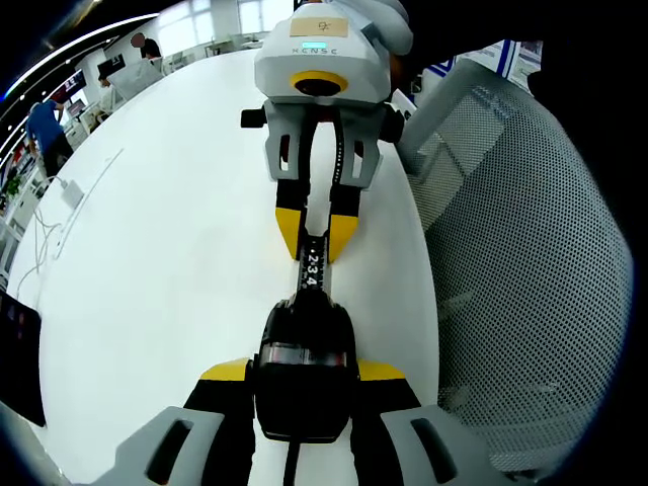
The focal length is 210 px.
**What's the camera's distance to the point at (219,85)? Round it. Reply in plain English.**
Roughly 45 centimeters from the viewpoint.

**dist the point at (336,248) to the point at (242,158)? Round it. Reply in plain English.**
Around 19 centimeters, point to point.

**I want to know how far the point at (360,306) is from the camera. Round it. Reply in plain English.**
It's roughly 17 centimeters from the lens.

